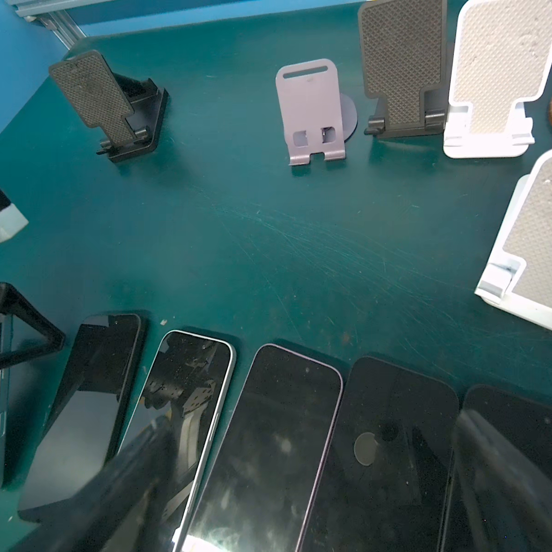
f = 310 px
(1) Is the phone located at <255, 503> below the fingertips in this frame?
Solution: Yes.
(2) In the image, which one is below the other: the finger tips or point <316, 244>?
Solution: The finger tips appear below point <316, 244> in the image.
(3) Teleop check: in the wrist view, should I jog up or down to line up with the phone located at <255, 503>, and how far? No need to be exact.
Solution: Approximately 137 millimetres down.
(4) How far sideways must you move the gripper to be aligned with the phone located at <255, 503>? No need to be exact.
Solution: It comes to 33 millimetres to the left.
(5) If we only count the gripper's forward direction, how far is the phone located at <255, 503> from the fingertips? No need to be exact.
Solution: Close to 50 millimetres.
